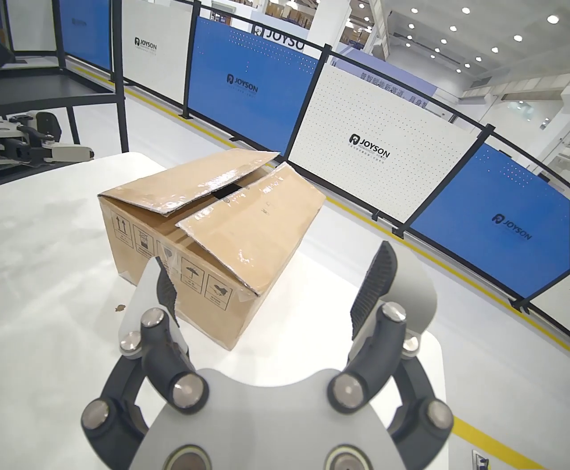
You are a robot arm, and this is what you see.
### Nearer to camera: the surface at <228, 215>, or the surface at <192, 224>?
surface at <192, 224>

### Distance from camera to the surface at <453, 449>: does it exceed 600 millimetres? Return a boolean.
True

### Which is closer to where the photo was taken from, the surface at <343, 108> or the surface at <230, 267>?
surface at <230, 267>

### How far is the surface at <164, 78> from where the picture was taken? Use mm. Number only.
2447

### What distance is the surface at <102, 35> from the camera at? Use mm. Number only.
2337

